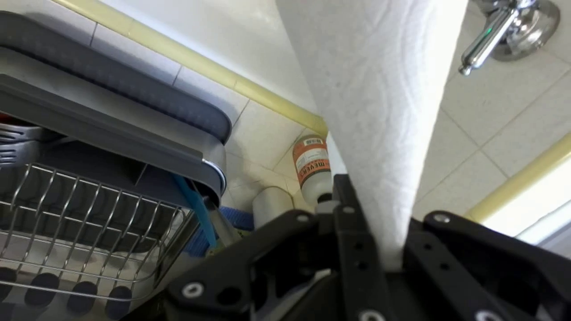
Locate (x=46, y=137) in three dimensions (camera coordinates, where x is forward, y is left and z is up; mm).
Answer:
(326, 240, 25)

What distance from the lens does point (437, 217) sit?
0.398ft

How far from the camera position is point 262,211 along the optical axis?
0.604 m

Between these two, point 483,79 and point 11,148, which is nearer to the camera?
point 11,148

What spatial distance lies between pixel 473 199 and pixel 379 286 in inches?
12.79

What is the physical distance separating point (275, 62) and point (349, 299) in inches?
18.89

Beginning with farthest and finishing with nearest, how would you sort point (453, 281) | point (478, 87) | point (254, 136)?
point (254, 136) → point (478, 87) → point (453, 281)

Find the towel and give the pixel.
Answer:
(379, 102)

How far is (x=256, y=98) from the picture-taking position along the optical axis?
1.660 ft

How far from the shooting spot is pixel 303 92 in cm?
53.8

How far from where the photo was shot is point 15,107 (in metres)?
0.306

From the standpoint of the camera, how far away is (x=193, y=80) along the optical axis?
47.1 centimetres

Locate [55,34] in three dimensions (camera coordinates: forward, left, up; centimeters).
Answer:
(37.9, 26.9, 14.7)

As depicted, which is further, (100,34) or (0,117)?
(100,34)

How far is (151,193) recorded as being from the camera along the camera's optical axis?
15.72 inches

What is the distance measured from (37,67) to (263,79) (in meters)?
0.280

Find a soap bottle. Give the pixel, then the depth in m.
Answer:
(312,162), 0.507 m

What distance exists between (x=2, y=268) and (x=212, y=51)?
1.598ft

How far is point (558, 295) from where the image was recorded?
0.285ft
